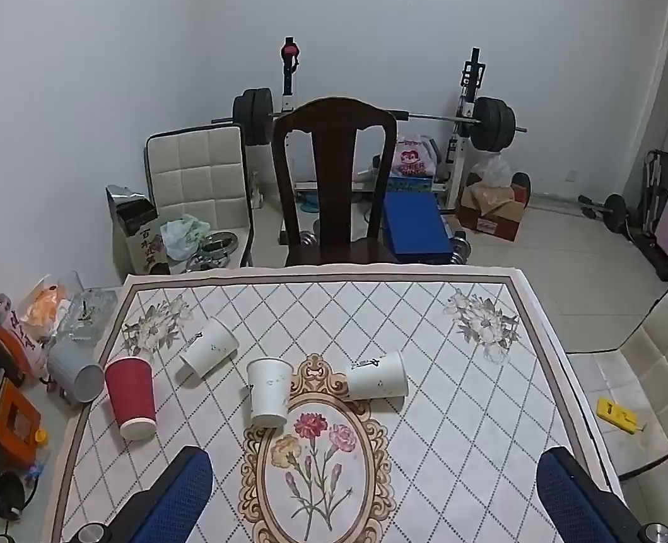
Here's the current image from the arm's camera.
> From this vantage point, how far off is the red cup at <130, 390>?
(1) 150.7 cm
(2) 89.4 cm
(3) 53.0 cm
3
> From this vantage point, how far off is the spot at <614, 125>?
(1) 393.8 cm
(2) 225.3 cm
2
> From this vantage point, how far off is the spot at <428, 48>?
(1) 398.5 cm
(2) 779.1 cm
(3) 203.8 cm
3
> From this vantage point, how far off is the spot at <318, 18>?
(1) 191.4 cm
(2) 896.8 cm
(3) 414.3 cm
1
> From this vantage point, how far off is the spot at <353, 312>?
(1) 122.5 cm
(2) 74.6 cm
2
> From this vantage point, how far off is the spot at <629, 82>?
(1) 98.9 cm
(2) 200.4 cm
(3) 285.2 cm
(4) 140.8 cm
2
